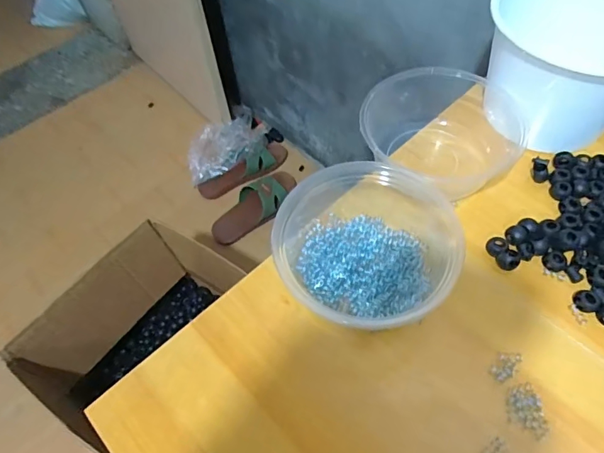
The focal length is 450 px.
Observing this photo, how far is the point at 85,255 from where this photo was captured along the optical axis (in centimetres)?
100.7

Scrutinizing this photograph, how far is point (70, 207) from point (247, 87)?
1.648 ft

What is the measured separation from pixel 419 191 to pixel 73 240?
2.943 feet

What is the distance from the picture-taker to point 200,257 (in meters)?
0.780

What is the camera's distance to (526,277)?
373 millimetres

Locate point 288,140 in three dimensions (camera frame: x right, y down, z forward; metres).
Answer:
(-0.034, -0.217, 1.132)

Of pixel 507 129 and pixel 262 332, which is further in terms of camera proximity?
pixel 507 129

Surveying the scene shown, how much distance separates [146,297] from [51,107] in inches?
28.42

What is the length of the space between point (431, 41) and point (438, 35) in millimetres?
15

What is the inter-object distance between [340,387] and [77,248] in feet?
2.845

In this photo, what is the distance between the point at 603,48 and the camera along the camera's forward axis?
38.0 centimetres

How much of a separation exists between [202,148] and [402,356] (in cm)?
82.0

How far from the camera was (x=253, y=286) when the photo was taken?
378mm

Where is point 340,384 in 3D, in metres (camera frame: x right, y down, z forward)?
(0.027, 0.114, 0.324)

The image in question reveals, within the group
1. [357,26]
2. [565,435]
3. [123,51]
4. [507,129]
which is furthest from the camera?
[123,51]

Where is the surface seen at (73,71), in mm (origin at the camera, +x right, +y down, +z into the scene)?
(-653, -443, 1280)

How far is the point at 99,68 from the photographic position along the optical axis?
1.303 meters

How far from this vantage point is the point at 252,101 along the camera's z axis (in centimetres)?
113.3

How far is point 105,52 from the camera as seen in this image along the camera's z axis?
1339 millimetres

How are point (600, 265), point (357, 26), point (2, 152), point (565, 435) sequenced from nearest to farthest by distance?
point (565, 435) < point (600, 265) < point (357, 26) < point (2, 152)

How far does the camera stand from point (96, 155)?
1.115 meters

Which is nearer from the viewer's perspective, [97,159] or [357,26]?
[357,26]

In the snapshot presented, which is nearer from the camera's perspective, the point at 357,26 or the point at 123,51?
the point at 357,26
